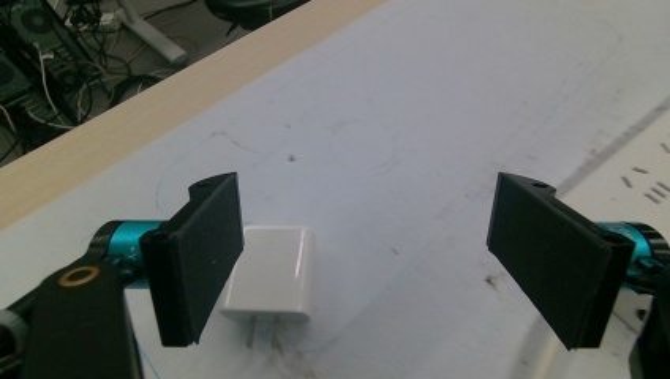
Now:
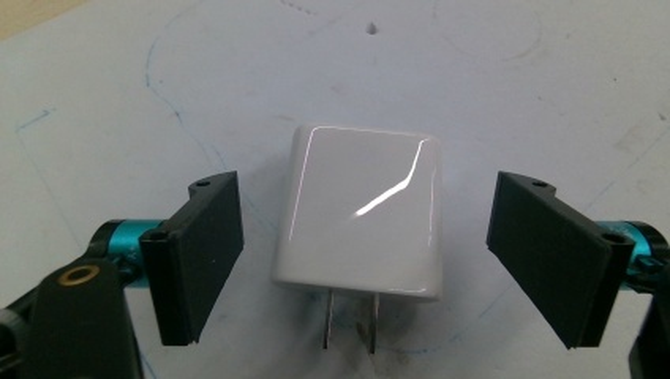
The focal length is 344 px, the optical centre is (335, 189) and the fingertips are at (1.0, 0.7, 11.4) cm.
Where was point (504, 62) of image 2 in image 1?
[371, 171]
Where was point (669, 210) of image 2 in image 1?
[466, 254]
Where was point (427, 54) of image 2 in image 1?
[324, 171]
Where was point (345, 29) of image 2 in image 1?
[275, 160]
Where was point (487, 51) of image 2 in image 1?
[361, 165]
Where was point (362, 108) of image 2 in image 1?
[283, 209]
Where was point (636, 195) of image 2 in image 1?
[447, 246]
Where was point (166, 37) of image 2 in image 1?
[168, 176]
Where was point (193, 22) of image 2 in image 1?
[185, 165]
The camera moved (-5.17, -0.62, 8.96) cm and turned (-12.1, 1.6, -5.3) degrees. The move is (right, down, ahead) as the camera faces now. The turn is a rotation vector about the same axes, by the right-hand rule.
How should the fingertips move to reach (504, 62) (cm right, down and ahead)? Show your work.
Same point in image 1: (371, 171)
Lens distortion: small
Without the rotation = (371, 171) rotated by (12.1, -1.6, 5.3) degrees = (367, 100)
Shift in x = 367 - 504 = -137 px
Pixels from centre = 367 - 335 = 32 px
Depth = (focal length · move right - pixels from centre · move ahead) / shift = (344 · (-5.17) - 32 · 8.96) / (-137) = (-1778.48 - 286.72) / (-137) = -2065.2 / (-137) = 15.1 cm
Right of the camera = (x - centre x) · depth / focal length = (504 - 335) · 15.1 / 344 = 7.4 cm
Down from the camera = (y - centre y) · depth / focal length = (62 - 189) · 15.1 / 344 = -5.6 cm
Offset = (right, down, depth) - fingertips = (7.4, -5.6, 15.1) - (1.0, 0.7, 11.4) = (6.4, -6.3, 3.7) cm
Between the fingers? no
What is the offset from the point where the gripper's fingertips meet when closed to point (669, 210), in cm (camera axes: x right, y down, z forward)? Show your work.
Same point in image 1: (466, 254)
Lens distortion: small
Without the rotation = (466, 254) rotated by (12.1, -1.6, 5.3) degrees = (450, 191)
Shift in x = 450 - 669 = -219 px
Pixels from centre = 450 - 335 = 115 px
Depth = (focal length · move right - pixels from centre · move ahead) / shift = (344 · (-5.17) - 115 · 8.96) / (-219) = (-1778.48 - 1030.4) / (-219) = -2808.88 / (-219) = 12.8 cm
Right of the camera = (x - centre x) · depth / focal length = (669 - 335) · 12.8 / 344 = 12.4 cm
Down from the camera = (y - centre y) · depth / focal length = (210 - 189) · 12.8 / 344 = 0.8 cm
Offset = (right, down, depth) - fingertips = (12.4, 0.8, 12.8) - (1.0, 0.7, 11.4) = (11.4, 0.1, 1.4) cm
Between the fingers? no
